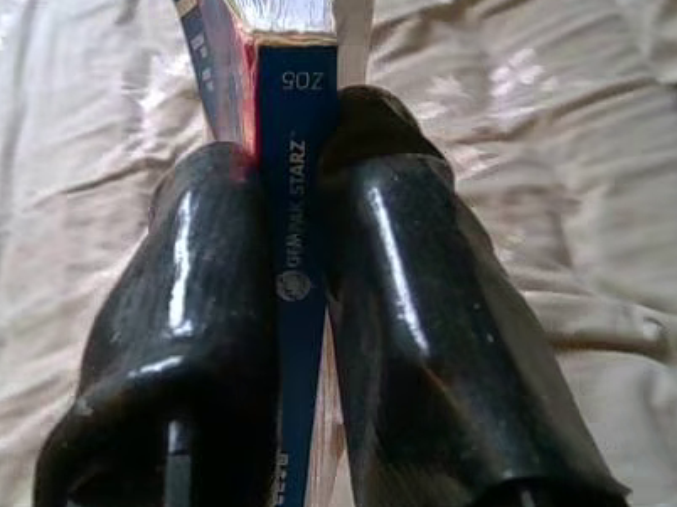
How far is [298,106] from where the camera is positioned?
8.0 centimetres

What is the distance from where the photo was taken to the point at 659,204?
437 millimetres

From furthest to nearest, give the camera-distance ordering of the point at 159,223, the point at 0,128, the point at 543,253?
the point at 0,128
the point at 543,253
the point at 159,223

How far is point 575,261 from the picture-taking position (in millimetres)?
428

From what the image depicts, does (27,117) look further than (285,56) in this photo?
Yes

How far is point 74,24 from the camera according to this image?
737 millimetres

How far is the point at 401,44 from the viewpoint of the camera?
582 mm

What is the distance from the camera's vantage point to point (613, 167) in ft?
1.51

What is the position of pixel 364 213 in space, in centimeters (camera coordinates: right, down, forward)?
(0.2, -0.4, 6.9)

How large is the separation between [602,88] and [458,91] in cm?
10.3

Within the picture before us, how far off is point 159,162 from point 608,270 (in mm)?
365

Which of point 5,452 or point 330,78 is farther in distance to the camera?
point 5,452

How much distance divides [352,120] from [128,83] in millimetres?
625

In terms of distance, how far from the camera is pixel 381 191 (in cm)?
6.9

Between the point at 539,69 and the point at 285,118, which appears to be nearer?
the point at 285,118

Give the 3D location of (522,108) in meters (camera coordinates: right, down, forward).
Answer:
(0.136, -0.108, 0.512)

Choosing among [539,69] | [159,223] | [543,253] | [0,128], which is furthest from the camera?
[0,128]

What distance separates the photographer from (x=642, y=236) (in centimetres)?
42.7

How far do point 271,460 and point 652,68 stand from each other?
0.48 m

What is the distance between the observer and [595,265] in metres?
0.42

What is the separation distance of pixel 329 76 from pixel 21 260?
1.766 feet

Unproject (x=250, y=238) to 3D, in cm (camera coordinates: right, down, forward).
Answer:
(-0.9, -0.2, 6.7)
